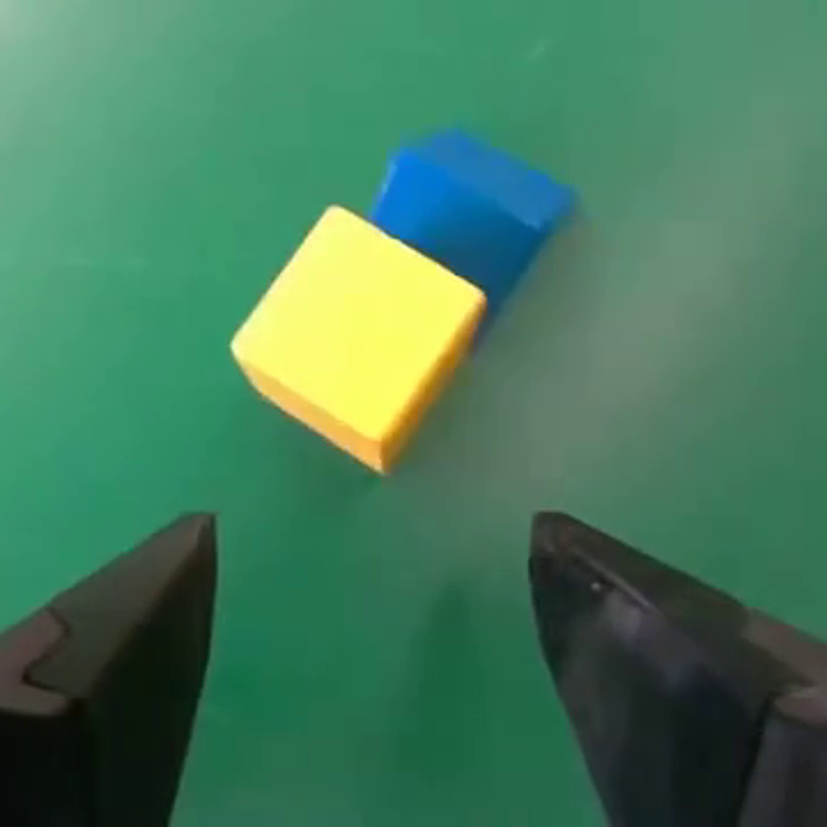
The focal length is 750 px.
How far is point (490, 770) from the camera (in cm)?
13.4
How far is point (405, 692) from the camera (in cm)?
13.7
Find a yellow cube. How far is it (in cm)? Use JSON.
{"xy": [361, 338], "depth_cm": 11.8}
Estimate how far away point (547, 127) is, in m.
0.158
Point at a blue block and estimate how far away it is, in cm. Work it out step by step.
Position in the image: (478, 205)
Edge pixels: (396, 152), (535, 254)
Apparent size = sqrt((535 - 396)^2 + (254 - 152)^2) = 172 px
True size ≈ 3.4 cm
Depth = focal length * true size / apparent size = 750 * 3.4 / 172 = 14.8 cm
